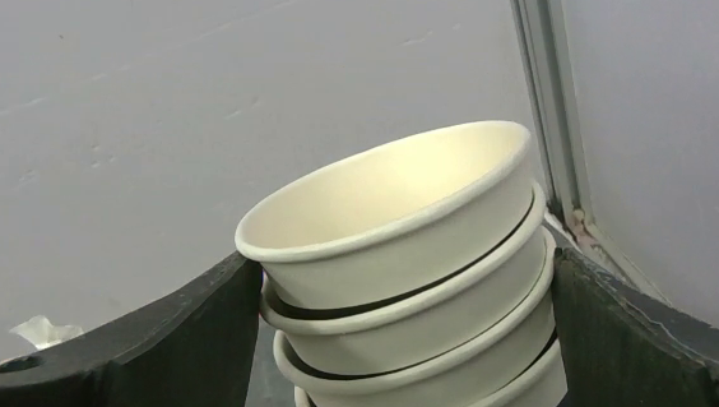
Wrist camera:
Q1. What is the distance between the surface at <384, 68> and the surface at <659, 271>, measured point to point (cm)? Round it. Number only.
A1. 26

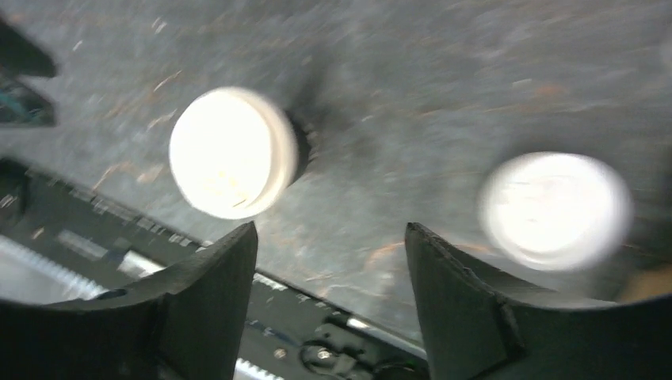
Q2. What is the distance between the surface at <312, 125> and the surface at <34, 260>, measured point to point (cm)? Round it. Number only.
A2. 43

